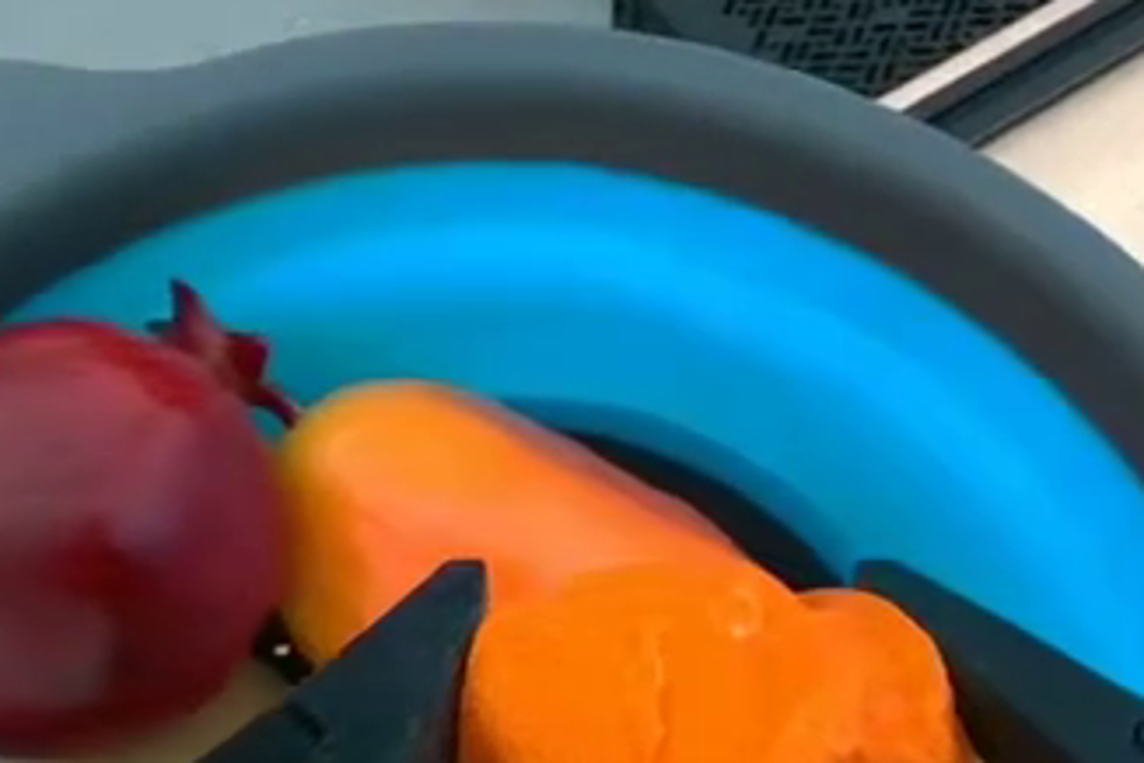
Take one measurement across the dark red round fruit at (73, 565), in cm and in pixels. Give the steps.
True span ≈ 4.6 cm
Edges: (13, 326), (118, 743)
Span in pixels = √((118 − 13)² + (743 − 326)²) = 430 px
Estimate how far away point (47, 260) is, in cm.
12.8
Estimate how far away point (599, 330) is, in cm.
15.3
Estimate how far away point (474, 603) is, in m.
0.095
